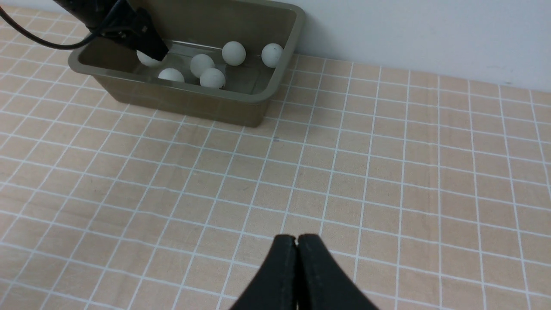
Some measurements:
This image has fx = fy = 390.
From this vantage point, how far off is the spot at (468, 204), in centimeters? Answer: 50.7 centimeters
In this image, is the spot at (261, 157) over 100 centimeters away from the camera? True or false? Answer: false
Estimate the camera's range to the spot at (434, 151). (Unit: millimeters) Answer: 559 millimeters
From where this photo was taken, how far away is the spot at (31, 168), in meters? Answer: 0.550 meters
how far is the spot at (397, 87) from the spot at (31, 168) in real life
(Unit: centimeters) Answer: 56.1 centimeters
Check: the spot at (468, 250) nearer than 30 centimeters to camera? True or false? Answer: false
